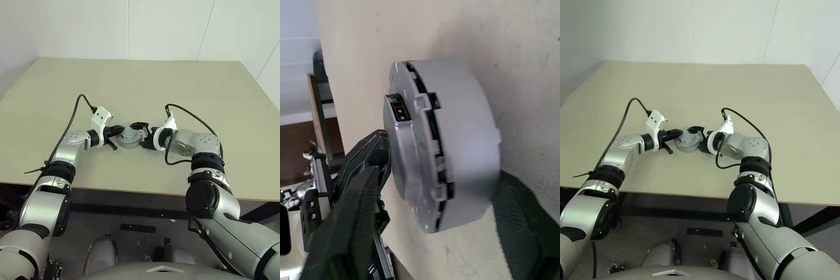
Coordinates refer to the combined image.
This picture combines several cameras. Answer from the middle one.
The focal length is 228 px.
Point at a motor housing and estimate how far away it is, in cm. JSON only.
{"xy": [465, 111], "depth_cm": 8.9}
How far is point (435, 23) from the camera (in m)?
0.150
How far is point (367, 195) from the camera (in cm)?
8.3
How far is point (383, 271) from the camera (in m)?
0.153
